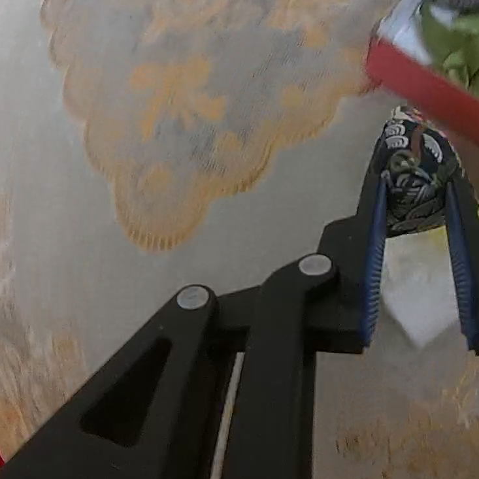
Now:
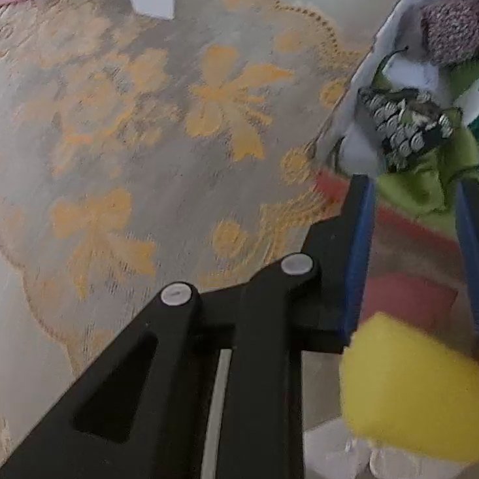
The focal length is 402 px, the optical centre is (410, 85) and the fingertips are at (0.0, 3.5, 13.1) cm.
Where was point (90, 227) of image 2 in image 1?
[168, 86]
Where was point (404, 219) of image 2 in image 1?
[443, 81]
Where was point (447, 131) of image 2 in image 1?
[473, 31]
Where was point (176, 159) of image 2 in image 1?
[256, 43]
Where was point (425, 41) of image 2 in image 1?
out of view
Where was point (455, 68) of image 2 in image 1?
[469, 12]
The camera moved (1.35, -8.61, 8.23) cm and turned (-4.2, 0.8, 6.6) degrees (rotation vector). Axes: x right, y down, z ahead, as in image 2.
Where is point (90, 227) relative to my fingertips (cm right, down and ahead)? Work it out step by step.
Match in image 1: (168, 86)
Lens distortion: too large to triangulate
Depth ≈ 17.8 cm
Right of the camera ≈ -19.9 cm
Down from the camera ≈ 8.8 cm
From the fingertips = (right, down, depth) − fingertips = (-19.9, 8.8, 17.8) − (0.0, 3.5, 13.1) = (-19.9, 5.3, 4.7) cm
Would closing now pinch that exact spot? no
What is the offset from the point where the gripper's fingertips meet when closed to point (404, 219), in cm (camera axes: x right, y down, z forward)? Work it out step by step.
Match in image 1: (443, 81)
Lens distortion: small
Corrected for the turn = (443, 81) rotated by (4.2, -0.8, -6.6) degrees = (435, 48)
Disparity in y = 48 − 219 = -171 px
Pixels from centre = 48 − 85 = -37 px
Depth = (focal length × move down − pixels from centre × move ahead) ÷ disparity = (402 × (-8.61) − (-37) × 8.23) ÷ (-171) = (-3461.22 − (-304.51)) ÷ (-171) = -3156.71 ÷ (-171) = 18.5 cm
Right of the camera ≈ -0.3 cm
Down from the camera ≈ 6.4 cm
From the fingertips = (right, down, depth) − fingertips = (-0.3, 6.4, 18.5) − (0.0, 3.5, 13.1) = (-0.3, 2.9, 5.4) cm
Would closing now pinch that exact spot? no
